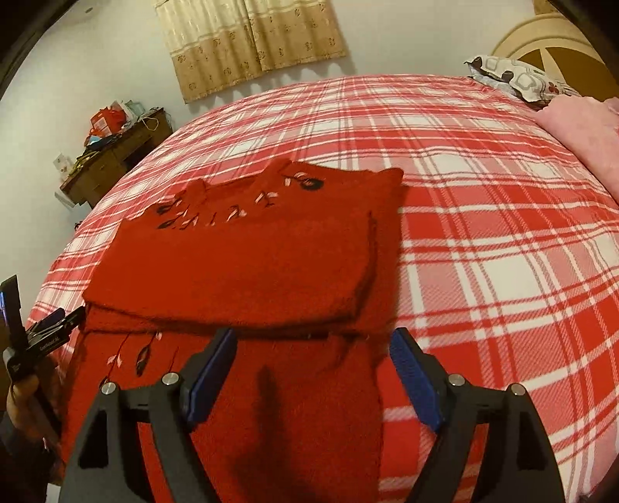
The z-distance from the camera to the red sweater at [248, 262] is 17.8 cm.
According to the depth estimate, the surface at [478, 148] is 24.6 cm from the camera.
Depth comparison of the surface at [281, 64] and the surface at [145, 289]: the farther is the surface at [281, 64].
